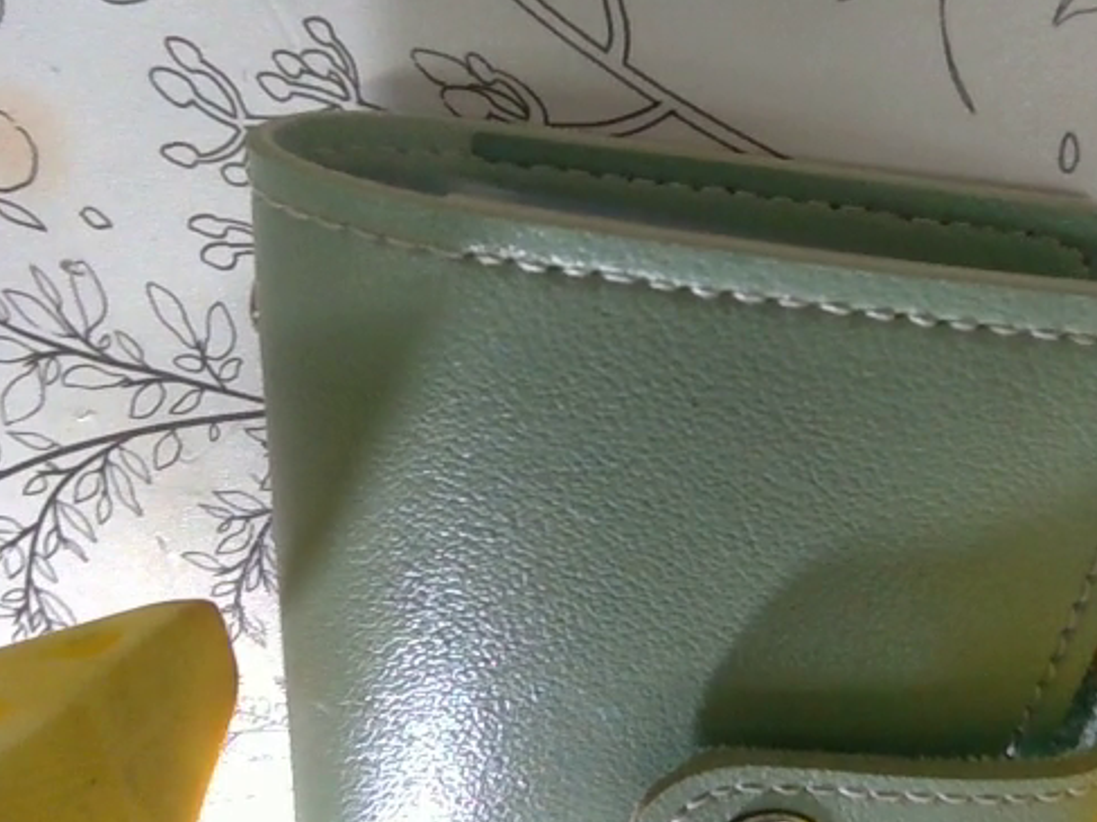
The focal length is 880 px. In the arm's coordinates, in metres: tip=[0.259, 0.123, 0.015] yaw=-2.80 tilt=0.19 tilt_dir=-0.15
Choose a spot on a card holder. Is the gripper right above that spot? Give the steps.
Card holder: at (715, 510)
Where the gripper would land: (641, 640)
Error right in the image ≈ 0.009 m
Error up in the image ≈ 0.028 m
Image right, in the arm's axes = (cos(yaw), sin(yaw)) = (cos(-2.80), sin(-2.80)) = (-0.942, -0.335)
Image up, in the arm's axes = (-sin(yaw), cos(yaw)) = (0.335, -0.942)
Move = error right * image right + error up * image up = 0.009 * (-0.942, -0.335) + 0.028 * (0.335, -0.942) = (0.001, -0.029) m
Target = tip + move = (0.259, 0.123) + (0.001, -0.029) = (0.260, 0.094) m
Length of the move = sqrt(0.001^2 + (-0.029)^2) = 0.029 m
Lined up (within 0.02 m)? 0.029 >= 0.02, so no
